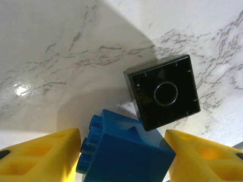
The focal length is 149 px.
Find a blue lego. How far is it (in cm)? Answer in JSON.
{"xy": [121, 152], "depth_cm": 6.6}
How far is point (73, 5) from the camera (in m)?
0.08
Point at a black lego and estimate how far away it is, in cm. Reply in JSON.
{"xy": [163, 93], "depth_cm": 7.7}
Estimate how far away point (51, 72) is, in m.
0.09
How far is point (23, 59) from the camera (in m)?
0.08
